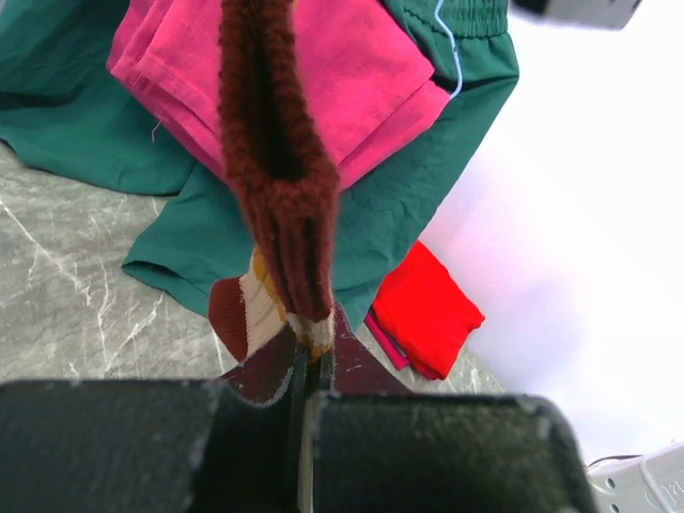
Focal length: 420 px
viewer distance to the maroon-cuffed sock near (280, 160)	0.065 m
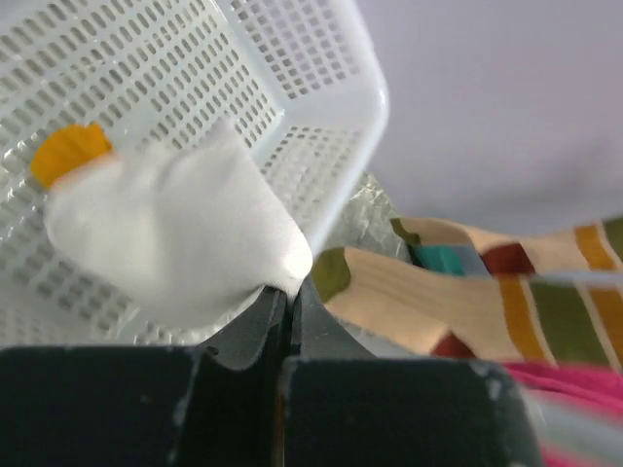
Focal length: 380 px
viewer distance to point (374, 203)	0.542 m
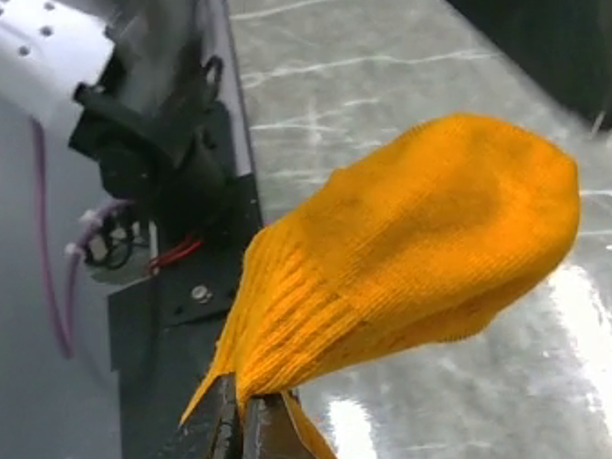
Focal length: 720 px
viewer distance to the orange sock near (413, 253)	0.131 m
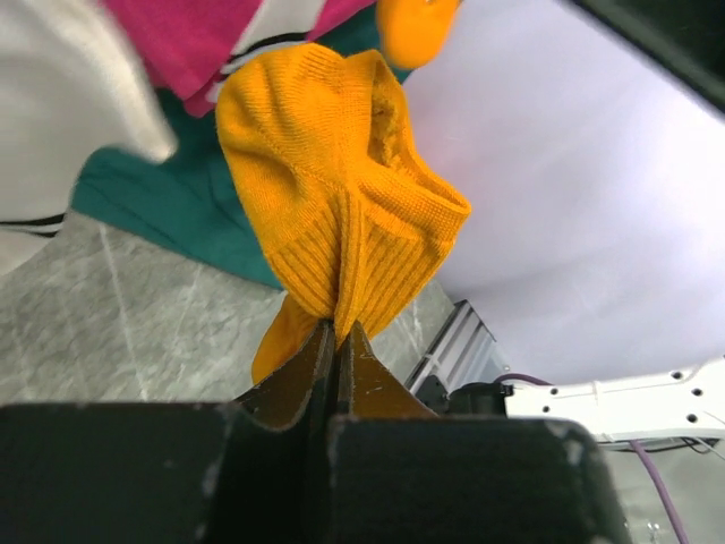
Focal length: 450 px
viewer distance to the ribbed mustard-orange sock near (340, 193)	0.125 m
